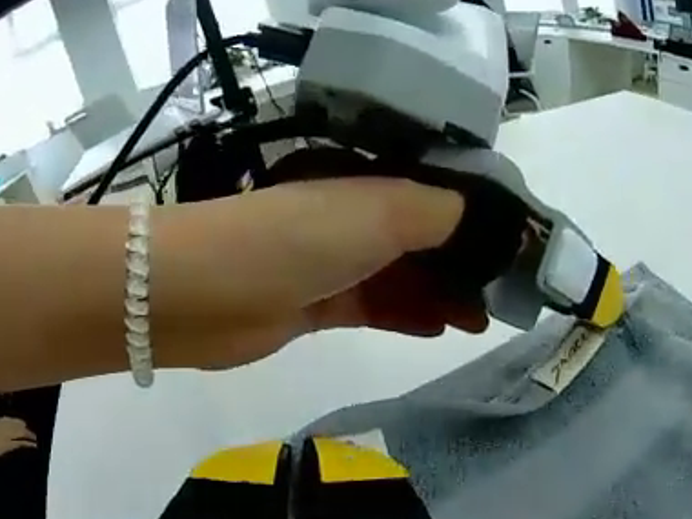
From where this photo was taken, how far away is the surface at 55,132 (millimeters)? 3305 mm
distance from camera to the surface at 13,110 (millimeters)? 2925 mm
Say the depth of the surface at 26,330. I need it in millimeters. 76 mm
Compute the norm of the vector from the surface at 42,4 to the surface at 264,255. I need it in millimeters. 5103 mm
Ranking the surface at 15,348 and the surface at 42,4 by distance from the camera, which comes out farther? The surface at 42,4
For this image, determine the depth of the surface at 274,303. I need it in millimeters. 103 mm
